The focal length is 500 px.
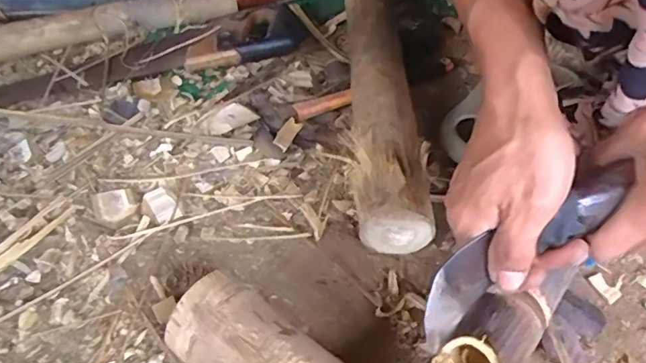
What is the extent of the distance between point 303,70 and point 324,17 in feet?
0.425

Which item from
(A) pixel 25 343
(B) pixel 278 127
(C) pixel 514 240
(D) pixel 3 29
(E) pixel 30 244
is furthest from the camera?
(D) pixel 3 29

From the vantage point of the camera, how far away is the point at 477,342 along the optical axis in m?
0.322

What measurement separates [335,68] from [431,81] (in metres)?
0.127

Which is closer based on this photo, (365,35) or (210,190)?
(210,190)

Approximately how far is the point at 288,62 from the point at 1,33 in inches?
14.86

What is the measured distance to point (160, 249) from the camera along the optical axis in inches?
17.79

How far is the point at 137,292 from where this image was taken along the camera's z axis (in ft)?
1.381

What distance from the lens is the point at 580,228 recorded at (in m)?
0.301

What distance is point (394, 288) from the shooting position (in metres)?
0.429

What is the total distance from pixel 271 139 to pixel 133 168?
148 mm

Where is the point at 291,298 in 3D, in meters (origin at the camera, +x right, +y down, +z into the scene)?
(-0.027, 0.099, 0.425)

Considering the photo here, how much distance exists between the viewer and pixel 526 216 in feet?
0.885

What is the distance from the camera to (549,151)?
0.272 metres

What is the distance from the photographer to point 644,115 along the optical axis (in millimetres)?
303

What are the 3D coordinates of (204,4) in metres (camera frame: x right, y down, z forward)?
(-0.170, -0.254, 0.700)

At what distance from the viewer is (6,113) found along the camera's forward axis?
1.853 ft

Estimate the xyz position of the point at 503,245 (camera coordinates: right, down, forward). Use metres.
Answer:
(0.099, 0.035, 0.281)

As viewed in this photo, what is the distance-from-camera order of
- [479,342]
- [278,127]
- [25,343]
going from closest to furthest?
[479,342]
[25,343]
[278,127]

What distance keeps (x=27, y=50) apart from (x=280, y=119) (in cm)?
38.3

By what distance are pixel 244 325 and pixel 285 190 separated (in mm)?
180

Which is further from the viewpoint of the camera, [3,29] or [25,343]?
[3,29]
